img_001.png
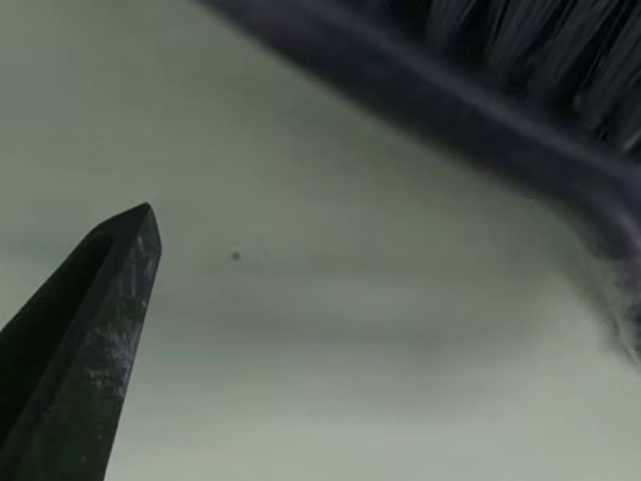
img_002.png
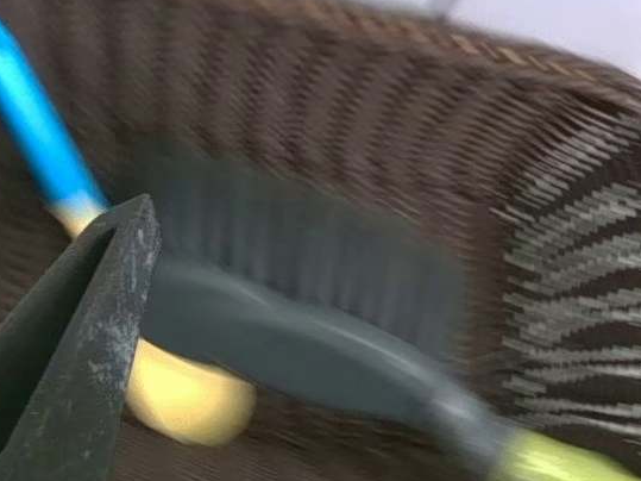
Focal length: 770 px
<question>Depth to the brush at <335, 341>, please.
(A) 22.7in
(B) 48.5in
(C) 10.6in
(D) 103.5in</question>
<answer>(C)</answer>
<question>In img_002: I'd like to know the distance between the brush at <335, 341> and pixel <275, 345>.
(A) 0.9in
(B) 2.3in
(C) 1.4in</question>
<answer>(A)</answer>
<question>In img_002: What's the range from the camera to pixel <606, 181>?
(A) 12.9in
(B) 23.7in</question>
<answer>(A)</answer>
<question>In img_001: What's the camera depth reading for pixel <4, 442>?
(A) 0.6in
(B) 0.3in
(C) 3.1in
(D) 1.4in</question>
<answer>(C)</answer>
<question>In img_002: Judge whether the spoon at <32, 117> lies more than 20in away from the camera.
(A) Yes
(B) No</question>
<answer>(B)</answer>
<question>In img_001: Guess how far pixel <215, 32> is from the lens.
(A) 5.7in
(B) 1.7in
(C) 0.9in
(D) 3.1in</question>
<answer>(A)</answer>
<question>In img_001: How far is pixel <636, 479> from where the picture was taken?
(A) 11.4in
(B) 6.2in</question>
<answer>(B)</answer>
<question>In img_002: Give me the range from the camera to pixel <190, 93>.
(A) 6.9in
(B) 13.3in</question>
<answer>(B)</answer>
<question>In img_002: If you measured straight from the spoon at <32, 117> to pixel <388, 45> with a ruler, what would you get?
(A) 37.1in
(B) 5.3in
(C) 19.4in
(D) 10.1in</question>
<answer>(B)</answer>
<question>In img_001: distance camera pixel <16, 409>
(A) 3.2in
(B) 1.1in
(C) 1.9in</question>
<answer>(A)</answer>
